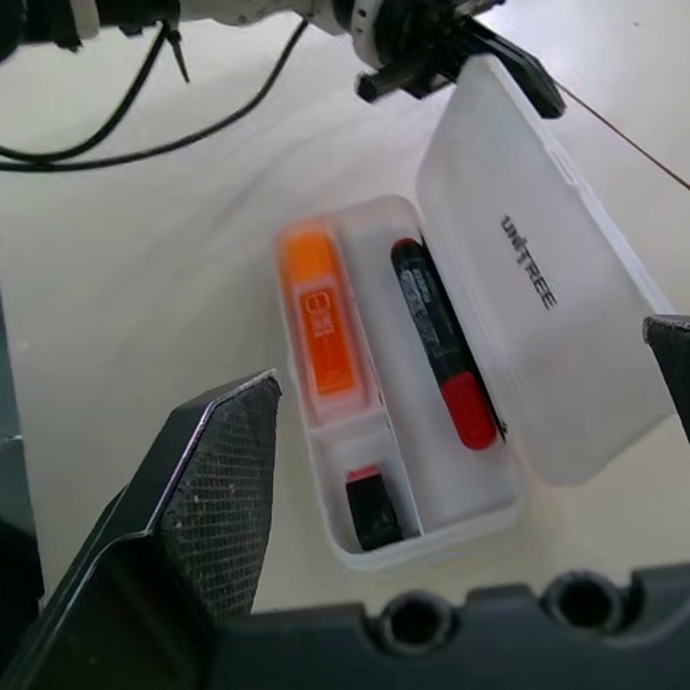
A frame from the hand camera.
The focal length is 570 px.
**Question:** Distance, the red marker to the orange highlighter? Use a full sentence.
**Answer:** distance from the red marker to the orange highlighter is roughly 6.0cm

**Question:** Hey, how wide's the red marker? Use a full sentence.
**Answer:** The breadth of the red marker is about 1.9cm.

**Question:** Along the viewing direction, how far away is the red marker? Use a full sentence.
**Answer:** Along the camera's viewing axis, the red marker is 26.9cm out.

